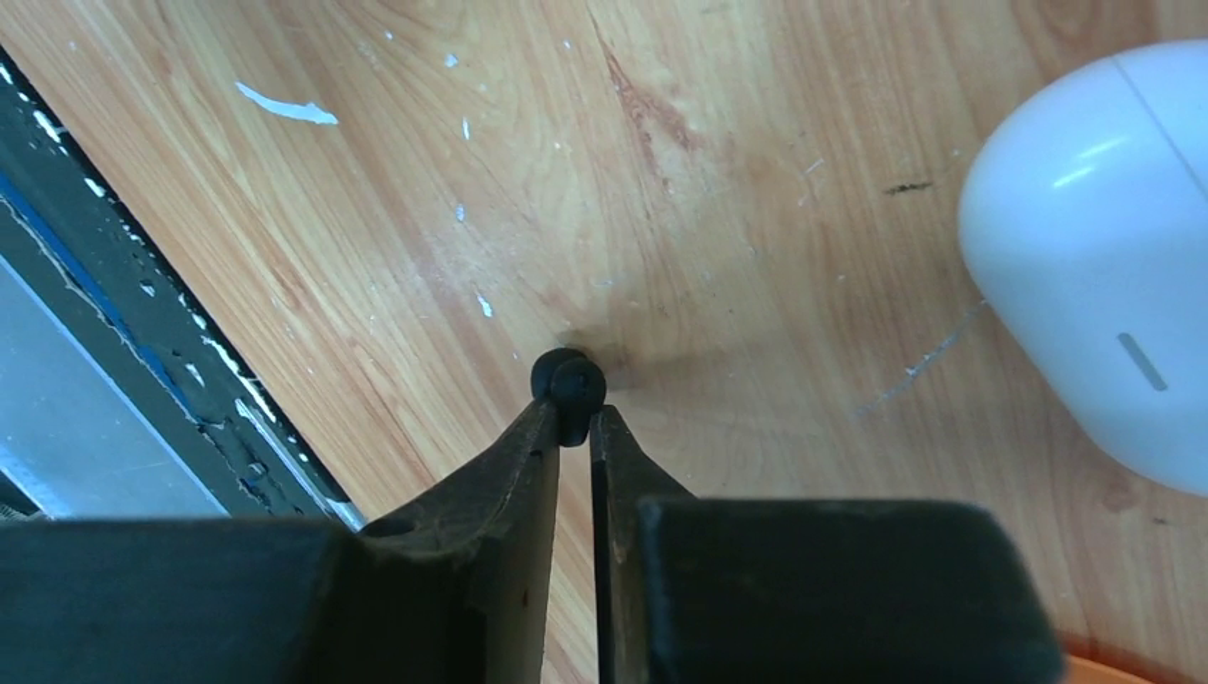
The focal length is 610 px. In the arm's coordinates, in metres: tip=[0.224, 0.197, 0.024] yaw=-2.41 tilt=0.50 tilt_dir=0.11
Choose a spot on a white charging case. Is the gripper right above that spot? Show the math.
White charging case: at (1084, 198)
Spot straight below the gripper: (595, 383)
Gap right in the image: about 0.078 m
Gap up in the image: about 0.071 m
Image right, in the arm's axes = (cos(yaw), sin(yaw)) = (cos(-2.41), sin(-2.41)) = (-0.744, -0.668)
Image up, in the arm's axes = (-sin(yaw), cos(yaw)) = (0.668, -0.744)
Move = gap right * image right + gap up * image up = 0.078 * (-0.744, -0.668) + 0.071 * (0.668, -0.744) = (-0.011, -0.105) m
Goal = tip + move = (0.224, 0.197) + (-0.011, -0.105) = (0.213, 0.092) m
Length of the move = sqrt((-0.011)^2 + (-0.105)^2) = 0.106 m
Lined up (within 0.02 m)? 0.106 >= 0.02, so no
